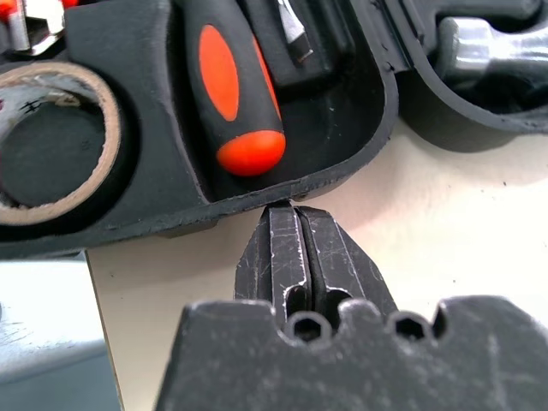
**Question:** Point column 344, row 166 is how far from the camera?
[1] 25 mm
[2] 95 mm
[3] 49 mm
[4] 13 mm
**Answer:** 2

**Question:** Taking point column 175, row 220 as the reference, how far behind it is point column 505, row 244 in depth?
[1] 17 mm
[2] 29 mm
**Answer:** 2

**Question:** distance point column 258, row 64 and point column 175, row 220
[1] 129 mm
[2] 59 mm
**Answer:** 2

**Question:** How far do you reckon point column 262, row 199 is from point column 505, row 244?
[1] 56 mm
[2] 168 mm
[3] 96 mm
**Answer:** 3

**Question:** How far is point column 76, row 201 from point column 387, row 164?
[1] 108 mm
[2] 481 mm
[3] 51 mm
[4] 228 mm
**Answer:** 1

**Question:** How far away from the viewer does point column 262, row 199 sit?
[1] 25 mm
[2] 38 mm
[3] 87 mm
[4] 57 mm
**Answer:** 3

**Question:** how far away is point column 258, row 64 from the camera in this shot
[1] 113 mm
[2] 78 mm
[3] 242 mm
[4] 166 mm
**Answer:** 1

**Question:** Next: point column 76, row 201 or point column 387, row 164, which is closer to the camera?
[1] point column 76, row 201
[2] point column 387, row 164
**Answer:** 1

